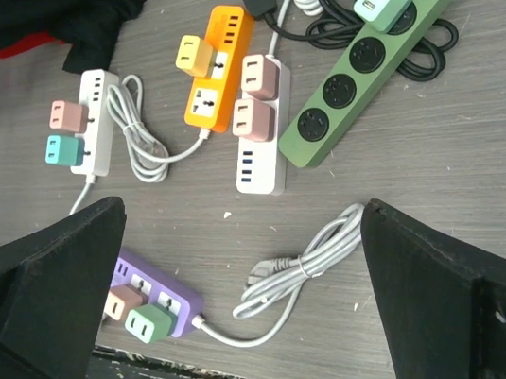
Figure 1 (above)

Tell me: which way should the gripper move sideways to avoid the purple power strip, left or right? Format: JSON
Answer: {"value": "right"}
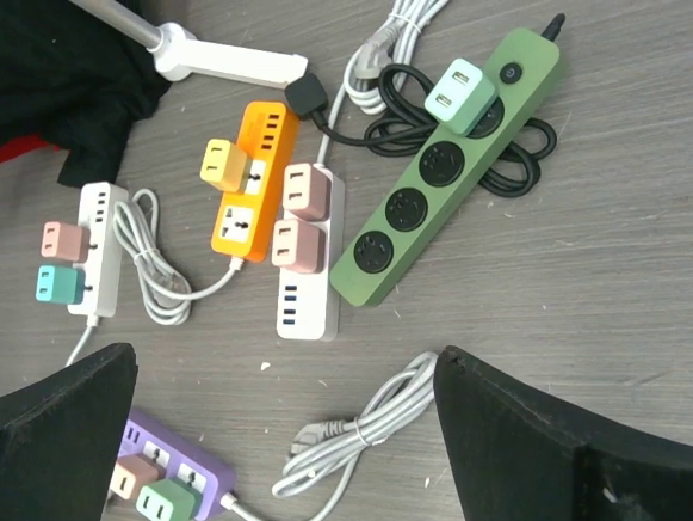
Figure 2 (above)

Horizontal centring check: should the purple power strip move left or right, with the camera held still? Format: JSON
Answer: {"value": "right"}
